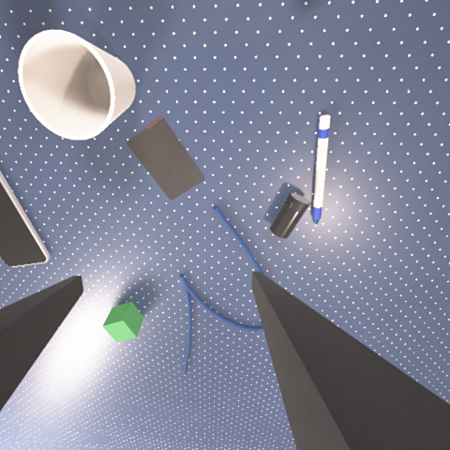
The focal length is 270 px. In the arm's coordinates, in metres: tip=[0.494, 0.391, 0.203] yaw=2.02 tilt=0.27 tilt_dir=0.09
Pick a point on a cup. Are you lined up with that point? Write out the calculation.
Cup: at (73, 84)
Going straight down, the gripper lands at: (206, 158)
Error right in the image ~ -0.126 m
Error up in the image ~ 0.080 m
Image right, in the arm's axes = (cos(yaw), sin(yaw)) = (cos(2.02), sin(2.02)) = (-0.434, 0.901)
Image up, in the arm's axes = (-sin(yaw), cos(yaw)) = (-0.901, -0.434)
Move = error right * image right + error up * image up = -0.126 * (-0.434, 0.901) + 0.080 * (-0.901, -0.434) = (-0.017, -0.148) m
Target = tip + move = (0.494, 0.391) + (-0.017, -0.148) = (0.477, 0.243) m
Distance to move = sqrt((-0.017)**2 + (-0.148)**2) = 0.149 m
Lined up (within 0.02 m)? 0.149 >= 0.02, so no
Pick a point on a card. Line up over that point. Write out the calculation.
Card: at (166, 158)
Going straight down, the gripper lands at: (206, 158)
Error right in the image ~ -0.047 m
Error up in the image ~ -0.001 m
Image right, in the arm's axes = (cos(yaw), sin(yaw)) = (cos(2.02), sin(2.02)) = (-0.434, 0.901)
Image up, in the arm's axes = (-sin(yaw), cos(yaw)) = (-0.901, -0.434)
Move = error right * image right + error up * image up = -0.047 * (-0.434, 0.901) + (-0.001) * (-0.901, -0.434) = (0.021, -0.042) m
Target = tip + move = (0.494, 0.391) + (0.021, -0.042) = (0.515, 0.349) m
Distance to move = sqrt(0.021**2 + (-0.042)**2) = 0.047 m
Lined up before the move (within 0.02 m)? 0.047 >= 0.02, so no
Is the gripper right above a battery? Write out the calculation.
Battery: at (289, 215)
Going straight down, the gripper lands at: (206, 158)
Error right in the image ~ 0.096 m
Error up in the image ~ -0.059 m
Image right, in the arm's axes = (cos(yaw), sin(yaw)) = (cos(2.02), sin(2.02)) = (-0.434, 0.901)
Image up, in the arm's axes = (-sin(yaw), cos(yaw)) = (-0.901, -0.434)
Move = error right * image right + error up * image up = 0.096 * (-0.434, 0.901) + (-0.059) * (-0.901, -0.434) = (0.011, 0.112) m
Target = tip + move = (0.494, 0.391) + (0.011, 0.112) = (0.505, 0.503) m
Distance to move = sqrt(0.011**2 + 0.112**2) = 0.113 m
Lined up (within 0.02 m)? 0.113 >= 0.02, so no
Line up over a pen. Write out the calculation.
Pen: at (321, 167)
Going straight down, the gripper lands at: (206, 158)
Error right in the image ~ 0.126 m
Error up in the image ~ -0.008 m
Image right, in the arm's axes = (cos(yaw), sin(yaw)) = (cos(2.02), sin(2.02)) = (-0.434, 0.901)
Image up, in the arm's axes = (-sin(yaw), cos(yaw)) = (-0.901, -0.434)
Move = error right * image right + error up * image up = 0.126 * (-0.434, 0.901) + (-0.008) * (-0.901, -0.434) = (-0.047, 0.117) m
Target = tip + move = (0.494, 0.391) + (-0.047, 0.117) = (0.447, 0.508) m
Distance to move = sqrt((-0.047)**2 + 0.117**2) = 0.126 m
Lined up before the move (within 0.02 m)? 0.126 >= 0.02, so no
